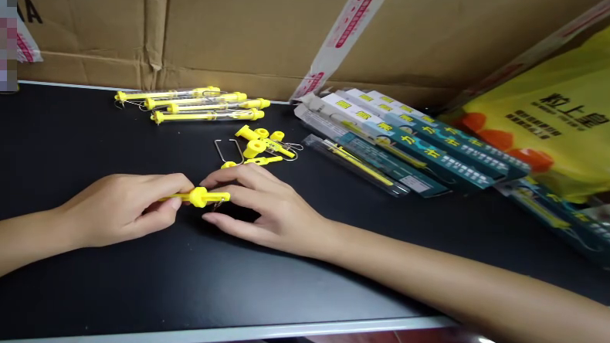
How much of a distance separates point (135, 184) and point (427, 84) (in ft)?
1.77

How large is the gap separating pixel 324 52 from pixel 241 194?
1.053 feet

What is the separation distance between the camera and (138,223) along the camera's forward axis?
0.553 ft

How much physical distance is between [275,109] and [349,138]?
129 mm

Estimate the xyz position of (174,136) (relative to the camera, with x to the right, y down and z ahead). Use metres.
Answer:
(-0.160, -0.058, 0.301)

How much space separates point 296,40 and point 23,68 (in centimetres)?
40.0

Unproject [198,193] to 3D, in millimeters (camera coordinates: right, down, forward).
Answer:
(-81, 26, 198)

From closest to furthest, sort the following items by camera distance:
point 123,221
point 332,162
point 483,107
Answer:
point 123,221
point 332,162
point 483,107

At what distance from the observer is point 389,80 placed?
0.51 metres

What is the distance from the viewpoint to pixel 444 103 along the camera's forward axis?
2.032 feet

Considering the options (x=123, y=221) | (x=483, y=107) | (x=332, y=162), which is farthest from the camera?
(x=483, y=107)

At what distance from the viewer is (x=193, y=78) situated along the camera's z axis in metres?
0.35

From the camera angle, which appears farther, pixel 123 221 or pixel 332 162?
pixel 332 162

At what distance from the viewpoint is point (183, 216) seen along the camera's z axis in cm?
22.7

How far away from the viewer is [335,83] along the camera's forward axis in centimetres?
47.0

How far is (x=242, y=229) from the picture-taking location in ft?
0.76

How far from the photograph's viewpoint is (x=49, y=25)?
0.626 feet

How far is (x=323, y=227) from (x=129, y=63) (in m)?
0.36

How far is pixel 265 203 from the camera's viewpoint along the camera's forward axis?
224 millimetres

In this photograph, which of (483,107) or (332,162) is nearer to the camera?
(332,162)

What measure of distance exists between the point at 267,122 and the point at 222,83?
0.12m

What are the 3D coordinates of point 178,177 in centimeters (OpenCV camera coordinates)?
(-9.4, 0.9, 18.7)
